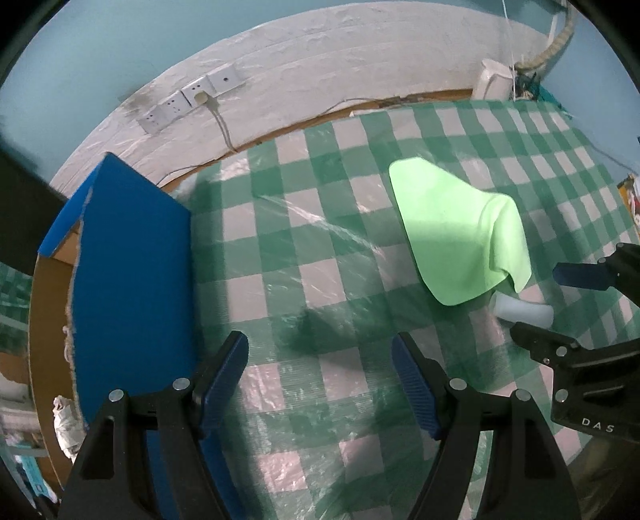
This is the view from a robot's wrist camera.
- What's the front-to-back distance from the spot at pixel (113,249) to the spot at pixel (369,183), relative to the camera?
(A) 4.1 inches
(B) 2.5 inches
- (A)
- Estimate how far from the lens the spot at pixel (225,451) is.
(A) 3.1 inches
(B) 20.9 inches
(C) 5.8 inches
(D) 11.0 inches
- (C)
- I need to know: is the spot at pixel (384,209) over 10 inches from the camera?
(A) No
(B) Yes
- (A)
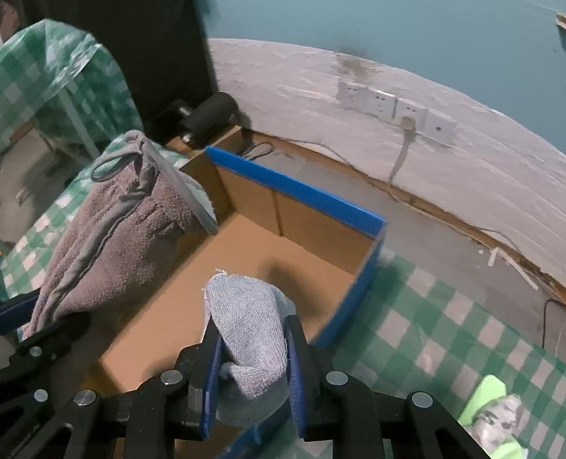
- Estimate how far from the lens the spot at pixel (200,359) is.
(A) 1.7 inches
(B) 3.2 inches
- (B)
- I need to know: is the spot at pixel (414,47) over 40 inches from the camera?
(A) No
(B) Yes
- (A)
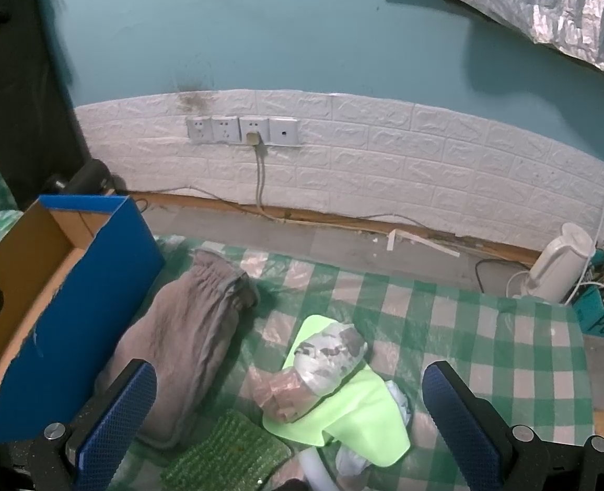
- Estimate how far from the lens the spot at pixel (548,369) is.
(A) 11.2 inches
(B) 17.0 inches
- (A)
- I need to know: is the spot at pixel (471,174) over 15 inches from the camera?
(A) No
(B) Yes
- (B)
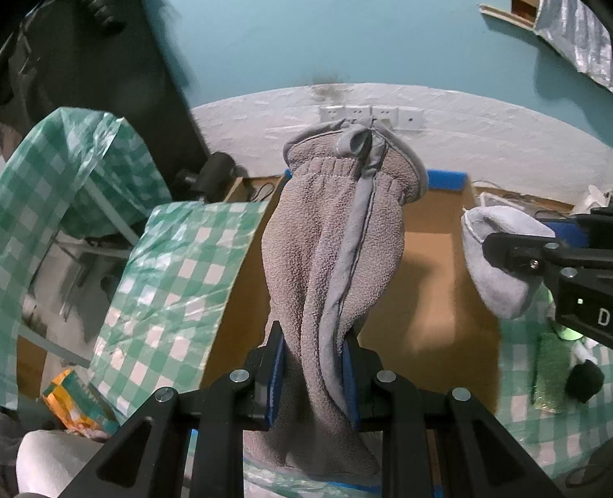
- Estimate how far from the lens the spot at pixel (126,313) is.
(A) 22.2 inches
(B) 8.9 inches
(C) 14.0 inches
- (C)
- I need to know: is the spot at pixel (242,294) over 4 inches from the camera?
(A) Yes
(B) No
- (A)
